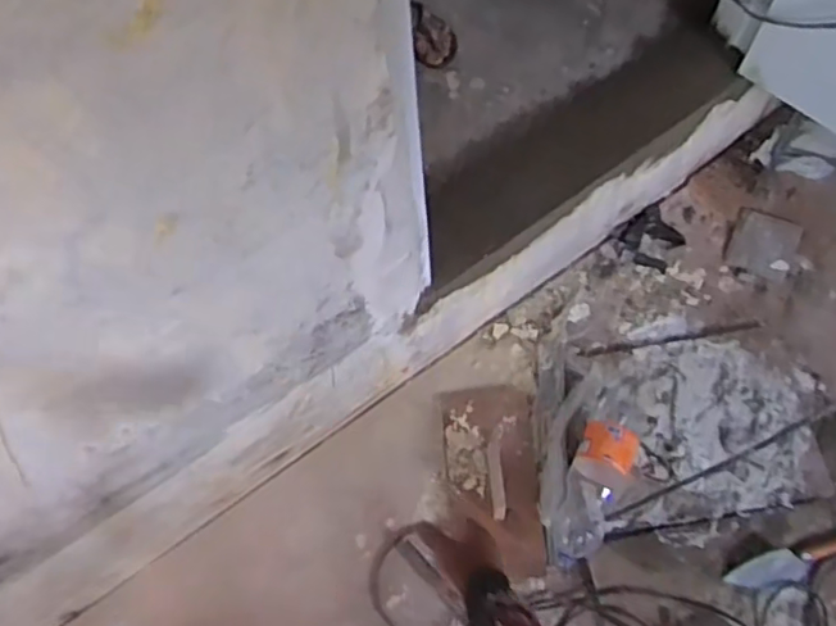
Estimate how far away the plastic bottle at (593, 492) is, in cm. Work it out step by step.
Edge pixels: (619, 423), (565, 568)
Physical size ≈ 31.7 cm
Size in pixels = √((619 − 565)² + (568 − 423)²) = 155 px
Focal length ≈ 770 px
Depth = focal length × physical size / size in pixels = 770 × 31.7 / 155 = 157.5 cm
